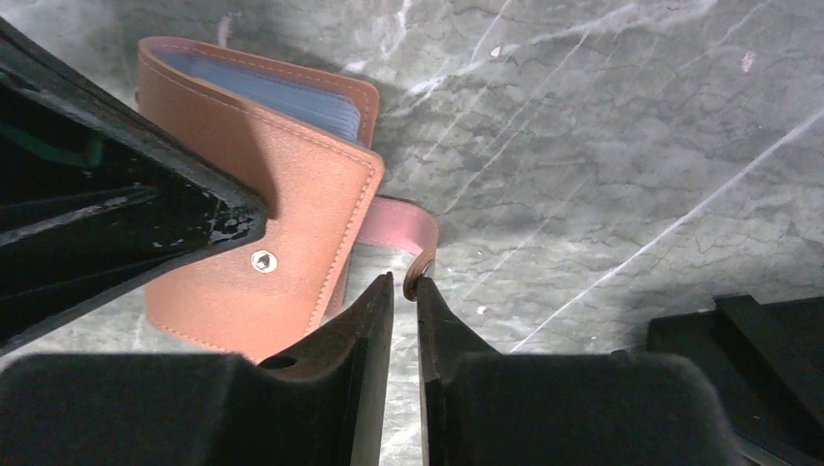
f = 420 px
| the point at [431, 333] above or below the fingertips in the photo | Below |
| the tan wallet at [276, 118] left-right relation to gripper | Left |
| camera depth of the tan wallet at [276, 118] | 11.9 centimetres |
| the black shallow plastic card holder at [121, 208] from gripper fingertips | 8.6 centimetres |
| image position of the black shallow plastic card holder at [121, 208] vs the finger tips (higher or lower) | Higher |
